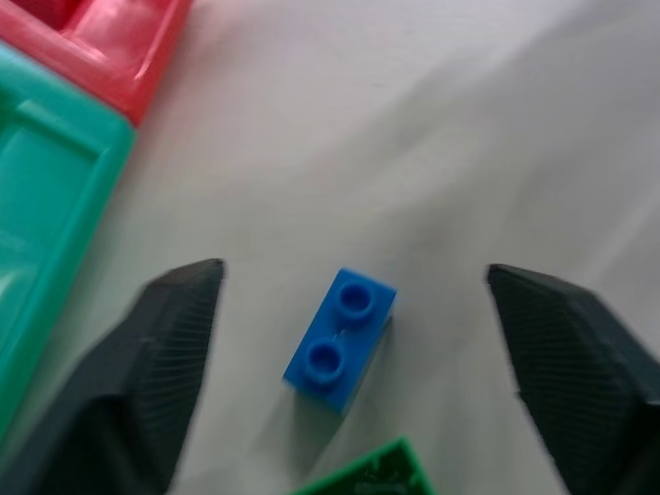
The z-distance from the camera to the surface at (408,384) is 119 millimetres.
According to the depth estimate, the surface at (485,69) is 164 millimetres from the camera.
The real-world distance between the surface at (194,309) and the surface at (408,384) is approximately 69 millimetres.
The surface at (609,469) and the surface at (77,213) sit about 129 millimetres from each other.
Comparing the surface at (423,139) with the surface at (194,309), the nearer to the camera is the surface at (194,309).
